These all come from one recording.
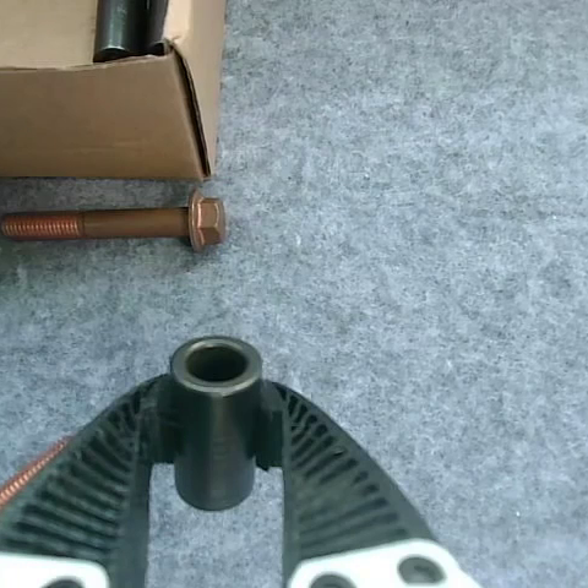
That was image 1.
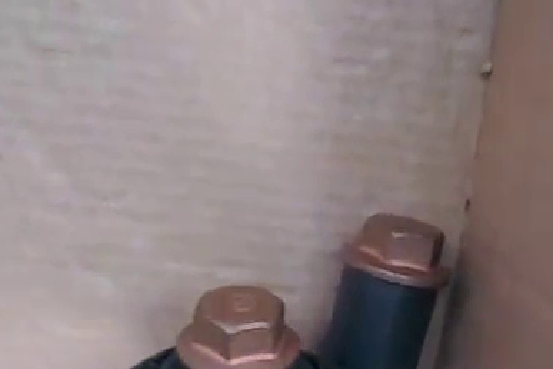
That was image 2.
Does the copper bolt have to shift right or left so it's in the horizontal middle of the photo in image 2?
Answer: left
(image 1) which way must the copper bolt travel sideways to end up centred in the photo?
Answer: right
